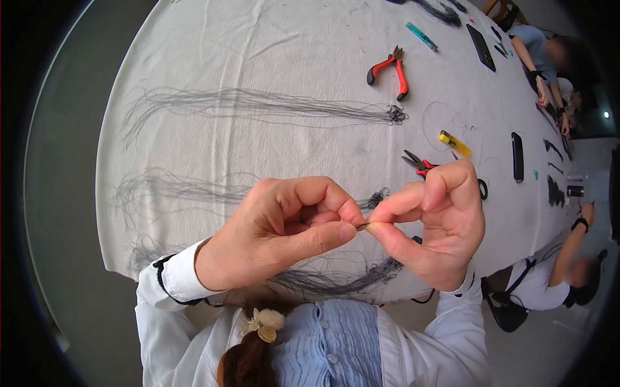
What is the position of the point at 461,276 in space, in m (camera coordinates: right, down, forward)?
(0.109, 0.064, 0.120)

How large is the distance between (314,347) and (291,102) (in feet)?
0.981

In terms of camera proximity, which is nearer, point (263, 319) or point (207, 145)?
point (263, 319)

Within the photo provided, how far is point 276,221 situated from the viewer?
0.119 metres

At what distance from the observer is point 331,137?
0.264 meters

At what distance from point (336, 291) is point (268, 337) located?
143 mm

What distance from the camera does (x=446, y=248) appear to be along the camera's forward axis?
0.362 ft

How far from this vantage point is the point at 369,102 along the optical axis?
270mm

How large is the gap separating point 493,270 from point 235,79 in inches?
27.58

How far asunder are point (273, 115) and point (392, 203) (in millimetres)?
203

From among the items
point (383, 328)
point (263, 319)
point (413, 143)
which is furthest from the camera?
point (413, 143)

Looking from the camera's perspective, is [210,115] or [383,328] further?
[210,115]

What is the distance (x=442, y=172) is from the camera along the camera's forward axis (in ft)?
0.310

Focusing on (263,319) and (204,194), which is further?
(204,194)

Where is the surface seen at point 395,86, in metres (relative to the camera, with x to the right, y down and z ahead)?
(0.119, -0.179, 0.276)

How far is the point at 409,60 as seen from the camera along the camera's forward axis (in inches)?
10.93

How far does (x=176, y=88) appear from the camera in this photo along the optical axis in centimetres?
21.8

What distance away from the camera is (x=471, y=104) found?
307mm

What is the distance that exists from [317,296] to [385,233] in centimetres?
19.8

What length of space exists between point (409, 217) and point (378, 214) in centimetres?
3.3

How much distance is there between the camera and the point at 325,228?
0.119 m

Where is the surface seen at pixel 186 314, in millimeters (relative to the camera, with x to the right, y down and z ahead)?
(-208, 182, 207)

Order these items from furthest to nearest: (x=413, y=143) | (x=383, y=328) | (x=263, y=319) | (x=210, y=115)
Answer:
(x=413, y=143), (x=210, y=115), (x=383, y=328), (x=263, y=319)
